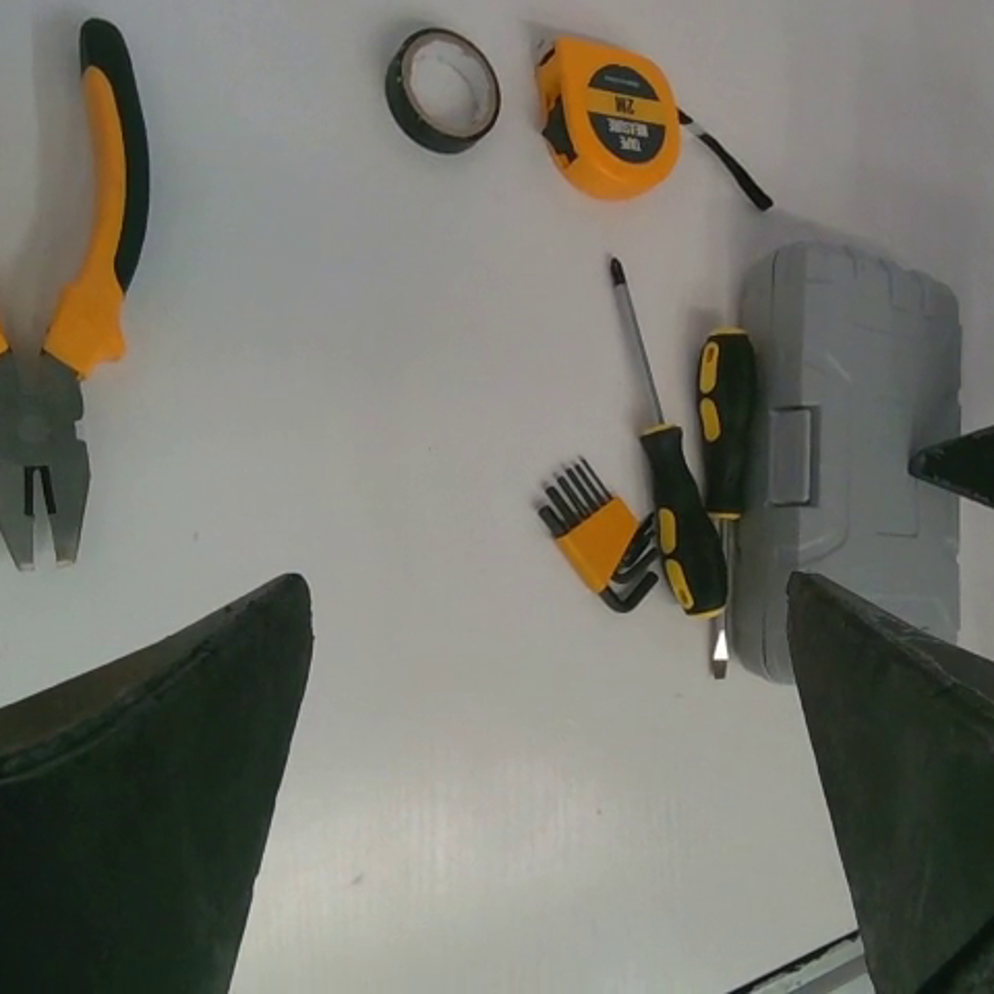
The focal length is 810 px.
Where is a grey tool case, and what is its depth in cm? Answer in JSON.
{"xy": [854, 332], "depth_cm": 35.7}
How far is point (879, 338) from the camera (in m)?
0.366
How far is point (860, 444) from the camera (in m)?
0.356
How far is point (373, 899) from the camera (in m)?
0.281
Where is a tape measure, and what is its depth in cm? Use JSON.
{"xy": [616, 123], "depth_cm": 32.5}
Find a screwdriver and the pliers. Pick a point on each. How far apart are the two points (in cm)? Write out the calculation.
Screwdriver: pixel (688, 537), depth ≈ 33.8 cm
Pliers: pixel (30, 408), depth ≈ 21.8 cm
Gap in the image plane ≈ 20.3 cm
Depth gap = 33.8 − 21.8 = 12.0 cm
Straight-line distance = √(gap in the image plane² + depth gap²) = √(20.3² + 12.0²) = 23.6 cm
